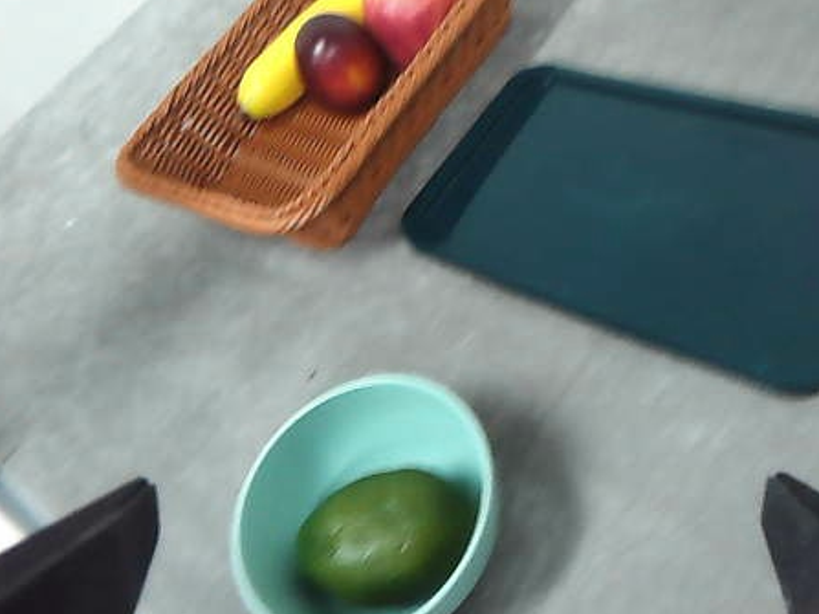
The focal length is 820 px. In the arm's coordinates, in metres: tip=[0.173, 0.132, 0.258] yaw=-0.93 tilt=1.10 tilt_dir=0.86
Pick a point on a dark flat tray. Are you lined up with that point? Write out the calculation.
Dark flat tray: at (684, 217)
Where the gripper would land if lowered vertically: below the picture
Offset right in the picture ≈ 0.035 m
Offset up in the picture ≈ 0.261 m
Picture right, in the arm's axes = (cos(yaw), sin(yaw)) = (cos(-0.93), sin(-0.93)) = (0.598, -0.802)
Picture up, in the arm's axes = (-sin(yaw), cos(yaw)) = (0.802, 0.598)
Move = offset right × picture right + offset up × picture up = 0.035 × (0.598, -0.802) + 0.261 × (0.802, 0.598) = (0.230, 0.128) m
Target = tip + move = (0.173, 0.132) + (0.230, 0.128) = (0.403, 0.260) m
Distance to move = √(0.230² + 0.128²) = 0.263 m
Lined up (within 0.02 m)? 0.263 ≥ 0.02, so no
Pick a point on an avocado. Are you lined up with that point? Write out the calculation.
Avocado: at (385, 536)
Where the gripper would land if lowered vertically: below the picture
Offset right in the picture ≈ -0.112 m
Offset up in the picture ≈ 0.089 m
Picture right, in the arm's axes = (cos(yaw), sin(yaw)) = (cos(-0.93), sin(-0.93)) = (0.598, -0.802)
Picture up, in the arm's axes = (-sin(yaw), cos(yaw)) = (0.802, 0.598)
Move = offset right × picture right + offset up × picture up = -0.112 × (0.598, -0.802) + 0.089 × (0.802, 0.598) = (0.004, 0.143) m
Target = tip + move = (0.173, 0.132) + (0.004, 0.143) = (0.177, 0.275) m
Distance to move = √(0.004² + 0.143²) = 0.143 m
Lined up (within 0.02 m)? 0.143 ≥ 0.02, so no
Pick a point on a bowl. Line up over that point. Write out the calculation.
Bowl: at (339, 437)
Where the gripper would land if lowered vertically: below the picture
Offset right in the picture ≈ -0.144 m
Offset up in the picture ≈ 0.148 m
Picture right, in the arm's axes = (cos(yaw), sin(yaw)) = (cos(-0.93), sin(-0.93)) = (0.598, -0.802)
Picture up, in the arm's axes = (-sin(yaw), cos(yaw)) = (0.802, 0.598)
Move = offset right × picture right + offset up × picture up = -0.144 × (0.598, -0.802) + 0.148 × (0.802, 0.598) = (0.033, 0.204) m
Target = tip + move = (0.173, 0.132) + (0.033, 0.204) = (0.206, 0.336) m
Distance to move = √(0.033² + 0.204²) = 0.207 m
Lined up to begin with (within 0.02 m)? 0.207 ≥ 0.02, so no
